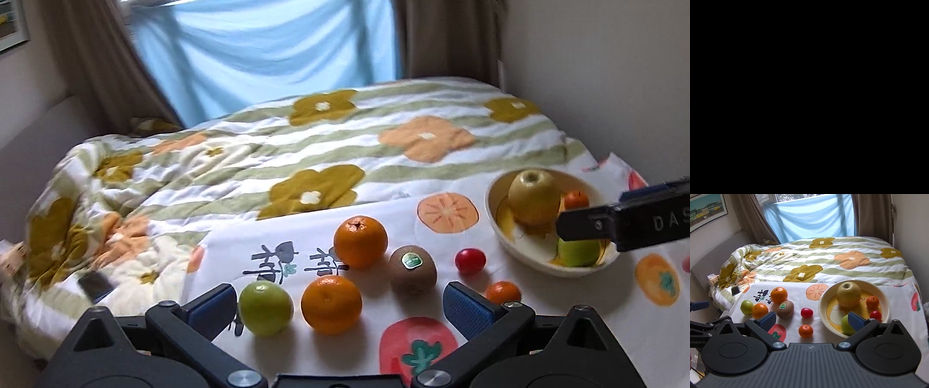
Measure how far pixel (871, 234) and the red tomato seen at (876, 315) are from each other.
53.2 inches
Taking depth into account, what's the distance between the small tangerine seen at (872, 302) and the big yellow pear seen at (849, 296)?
2.8 inches
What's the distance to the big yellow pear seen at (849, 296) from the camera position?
11.0 inches
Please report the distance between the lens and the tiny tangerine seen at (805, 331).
10.4 inches
